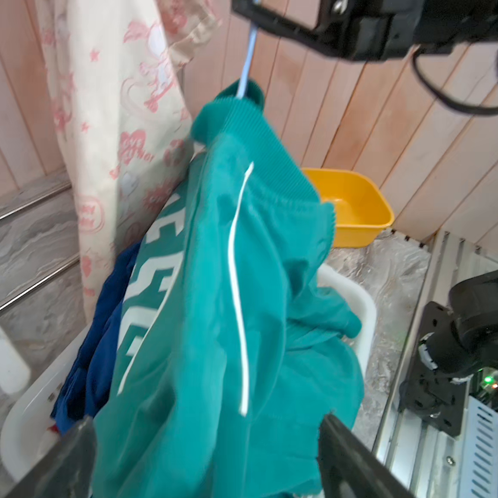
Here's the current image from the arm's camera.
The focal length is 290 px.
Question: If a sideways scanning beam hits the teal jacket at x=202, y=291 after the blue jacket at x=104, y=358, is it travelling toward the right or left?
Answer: right

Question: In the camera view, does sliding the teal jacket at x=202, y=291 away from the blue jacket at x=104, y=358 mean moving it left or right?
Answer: right

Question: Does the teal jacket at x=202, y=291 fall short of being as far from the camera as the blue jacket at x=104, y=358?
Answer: yes

